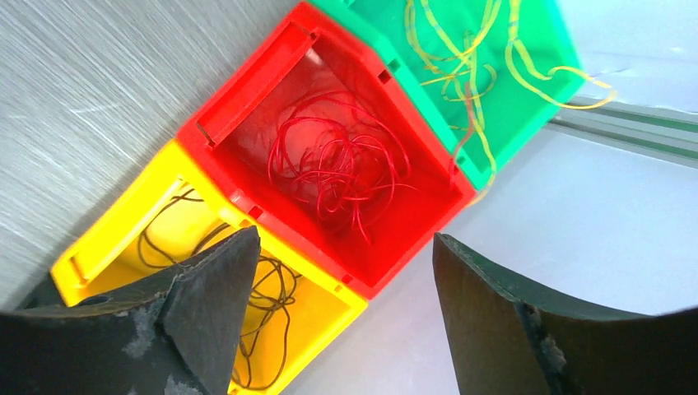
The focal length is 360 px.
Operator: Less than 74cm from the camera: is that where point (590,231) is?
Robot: yes
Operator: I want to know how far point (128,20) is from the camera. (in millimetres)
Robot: 222
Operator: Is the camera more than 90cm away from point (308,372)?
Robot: no
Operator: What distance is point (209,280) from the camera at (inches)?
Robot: 4.0
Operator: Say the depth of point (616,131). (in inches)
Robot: 13.2
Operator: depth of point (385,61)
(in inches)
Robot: 8.3
